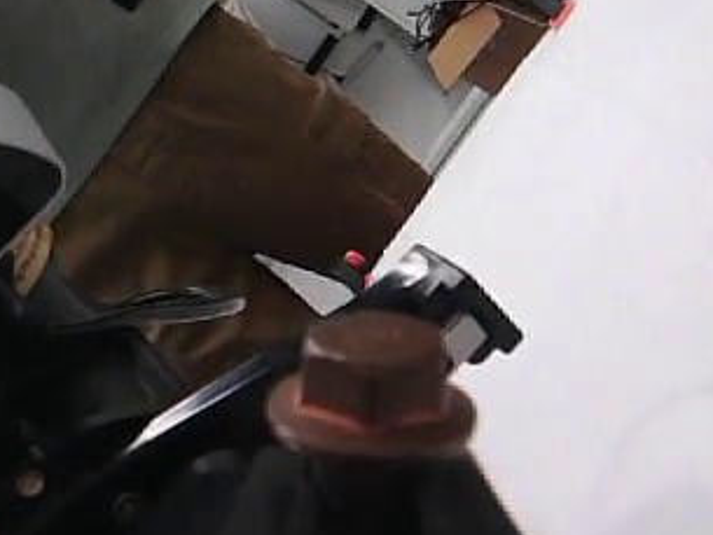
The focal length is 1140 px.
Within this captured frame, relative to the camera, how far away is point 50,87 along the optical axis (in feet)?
2.87

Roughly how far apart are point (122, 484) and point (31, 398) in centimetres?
3.0

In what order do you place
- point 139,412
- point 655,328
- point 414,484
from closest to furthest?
1. point 414,484
2. point 139,412
3. point 655,328

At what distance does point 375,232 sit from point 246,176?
0.406ft

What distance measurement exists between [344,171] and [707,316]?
61.8cm

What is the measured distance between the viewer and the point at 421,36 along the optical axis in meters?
2.00

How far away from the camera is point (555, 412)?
39.5cm

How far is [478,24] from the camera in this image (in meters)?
1.82

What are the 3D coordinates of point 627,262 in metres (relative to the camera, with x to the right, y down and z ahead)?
(0.096, -0.002, 0.405)

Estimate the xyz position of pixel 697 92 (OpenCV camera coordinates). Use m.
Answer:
(0.126, -0.065, 0.425)

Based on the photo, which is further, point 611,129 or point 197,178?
point 197,178

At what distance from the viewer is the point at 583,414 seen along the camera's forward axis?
0.38 metres

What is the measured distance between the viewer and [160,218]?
91.4 cm

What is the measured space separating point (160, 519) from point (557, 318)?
267 mm

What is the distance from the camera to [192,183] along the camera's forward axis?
911mm

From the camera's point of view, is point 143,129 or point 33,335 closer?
point 33,335

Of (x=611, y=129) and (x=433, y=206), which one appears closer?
(x=611, y=129)

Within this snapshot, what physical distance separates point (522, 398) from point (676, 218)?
85 millimetres

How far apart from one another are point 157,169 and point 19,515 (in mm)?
730

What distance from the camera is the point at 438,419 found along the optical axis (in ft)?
0.35

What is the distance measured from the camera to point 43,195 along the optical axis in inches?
6.70

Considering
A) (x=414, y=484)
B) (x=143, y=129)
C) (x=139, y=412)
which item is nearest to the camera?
(x=414, y=484)

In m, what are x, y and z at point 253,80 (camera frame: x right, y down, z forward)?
(-0.083, -0.151, 0.920)
